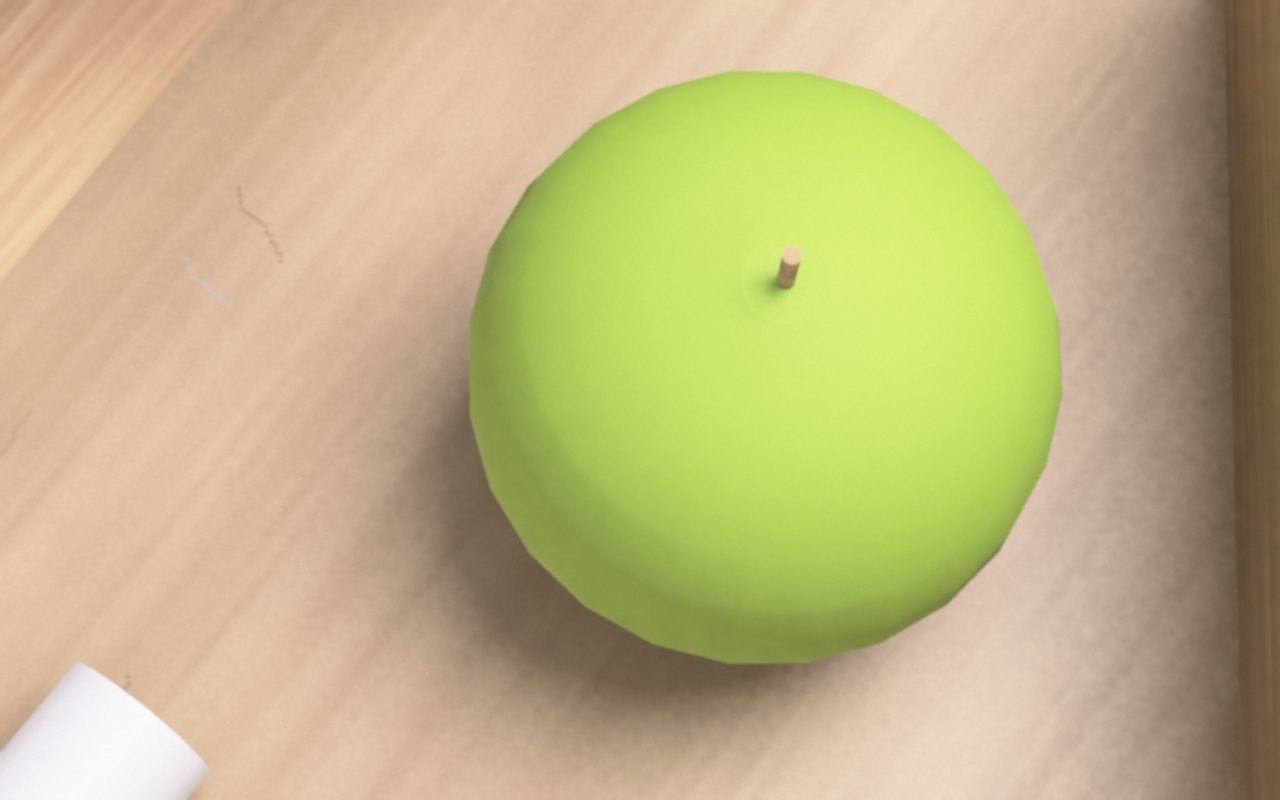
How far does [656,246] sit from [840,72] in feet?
0.320

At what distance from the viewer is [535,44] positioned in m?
0.570

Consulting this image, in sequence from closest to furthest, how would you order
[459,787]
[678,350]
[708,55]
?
[678,350] → [459,787] → [708,55]

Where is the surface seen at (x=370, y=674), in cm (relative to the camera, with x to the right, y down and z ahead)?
(-4.0, 4.0, 54.0)

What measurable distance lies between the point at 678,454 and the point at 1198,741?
4.29 inches

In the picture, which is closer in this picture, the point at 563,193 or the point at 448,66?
the point at 563,193

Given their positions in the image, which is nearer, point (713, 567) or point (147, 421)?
point (713, 567)

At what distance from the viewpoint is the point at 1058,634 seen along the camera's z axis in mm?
547

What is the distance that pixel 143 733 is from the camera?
51.1 centimetres

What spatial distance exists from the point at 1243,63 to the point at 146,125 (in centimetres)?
16.8

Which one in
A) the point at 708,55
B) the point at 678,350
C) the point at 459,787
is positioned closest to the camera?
the point at 678,350

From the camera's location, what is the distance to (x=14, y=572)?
1.780 feet

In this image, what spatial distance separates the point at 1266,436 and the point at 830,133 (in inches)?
3.41

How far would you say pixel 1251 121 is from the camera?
552mm

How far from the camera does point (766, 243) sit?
481mm

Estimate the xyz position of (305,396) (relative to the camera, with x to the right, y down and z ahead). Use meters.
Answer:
(-0.050, -0.001, 0.552)

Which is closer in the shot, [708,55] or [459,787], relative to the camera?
[459,787]

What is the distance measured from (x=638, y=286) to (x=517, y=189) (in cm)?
8.5

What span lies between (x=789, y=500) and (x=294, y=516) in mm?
98

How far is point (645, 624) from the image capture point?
1.646 ft

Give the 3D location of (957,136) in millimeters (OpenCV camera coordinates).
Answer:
(49, -41, 569)

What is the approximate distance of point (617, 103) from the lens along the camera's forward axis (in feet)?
1.863

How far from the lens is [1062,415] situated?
556mm
